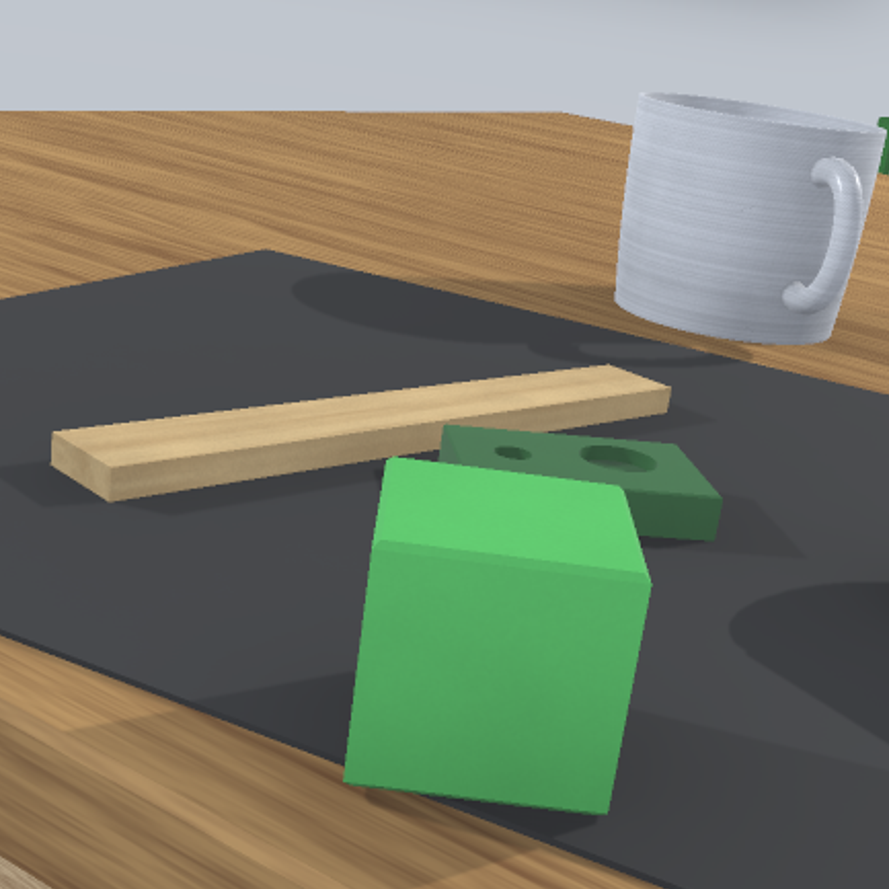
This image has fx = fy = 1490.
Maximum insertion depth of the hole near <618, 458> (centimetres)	0.4 cm
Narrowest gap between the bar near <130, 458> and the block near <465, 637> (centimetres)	8.6 cm
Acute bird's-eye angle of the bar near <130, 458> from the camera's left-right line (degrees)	43°
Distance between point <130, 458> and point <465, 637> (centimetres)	13.3 cm
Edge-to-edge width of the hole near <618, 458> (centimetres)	1.9 cm
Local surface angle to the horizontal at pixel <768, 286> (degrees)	86°
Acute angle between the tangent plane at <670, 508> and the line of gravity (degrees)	0°
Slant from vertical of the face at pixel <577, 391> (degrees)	88°
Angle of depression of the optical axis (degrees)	18°
